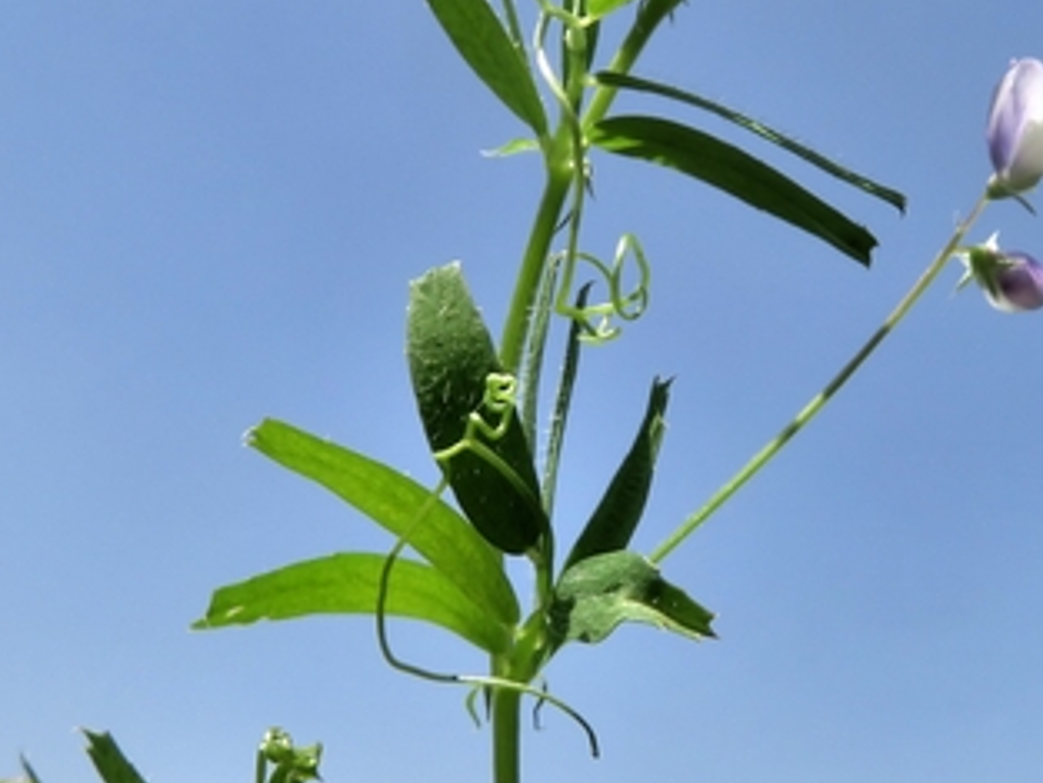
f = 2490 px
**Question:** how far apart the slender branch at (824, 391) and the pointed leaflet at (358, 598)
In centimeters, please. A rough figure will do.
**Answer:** 3

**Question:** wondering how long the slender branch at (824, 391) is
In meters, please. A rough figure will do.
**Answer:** 0.03

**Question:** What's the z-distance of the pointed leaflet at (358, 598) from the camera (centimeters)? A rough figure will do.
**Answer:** 14

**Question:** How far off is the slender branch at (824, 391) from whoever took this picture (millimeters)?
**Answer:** 143

